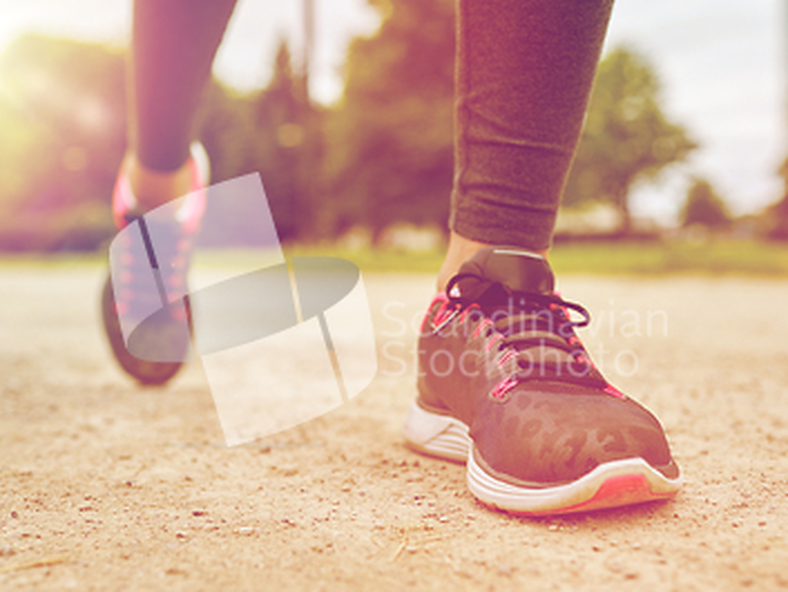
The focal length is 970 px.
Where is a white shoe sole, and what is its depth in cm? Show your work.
Location: (536, 499)
Opposite edges: (407, 443), (670, 497)
Apparent size = √((670 - 407)² + (497 - 443)²) = 268 px
Physical size ≈ 16.7 cm
Distance from the camera = focal length × physical size / apparent size = 970 × 16.7 / 268 = 60.4 cm
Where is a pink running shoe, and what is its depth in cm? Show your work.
Location: (152, 280)
Opposite edges: (139, 383), (195, 146)
Apparent size = √((195 - 139)² + (383 - 146)²) = 244 px
Physical size ≈ 25.0 cm
Distance from the camera = focal length × physical size / apparent size = 970 × 25.0 / 244 = 99.4 cm
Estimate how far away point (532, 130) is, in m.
0.720
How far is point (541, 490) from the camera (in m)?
0.607
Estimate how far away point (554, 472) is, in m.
0.608
